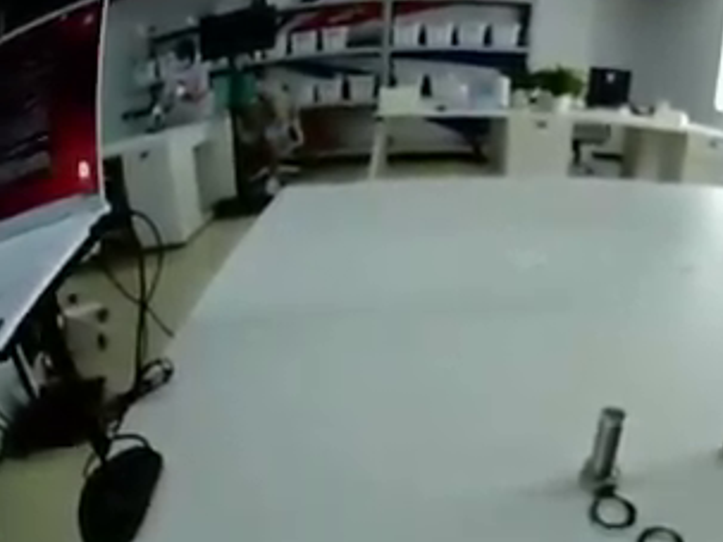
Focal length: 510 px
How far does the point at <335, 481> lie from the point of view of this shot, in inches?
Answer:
14.4 inches or so.
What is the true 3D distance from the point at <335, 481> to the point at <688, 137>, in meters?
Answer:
About 3.378 meters apart.
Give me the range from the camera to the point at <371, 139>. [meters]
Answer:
About 5.700 meters from the camera.
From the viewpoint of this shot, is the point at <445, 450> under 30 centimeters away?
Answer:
no
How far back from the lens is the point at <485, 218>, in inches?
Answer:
36.3 inches or so.
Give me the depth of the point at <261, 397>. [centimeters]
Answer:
Estimated at 48.1 centimeters.
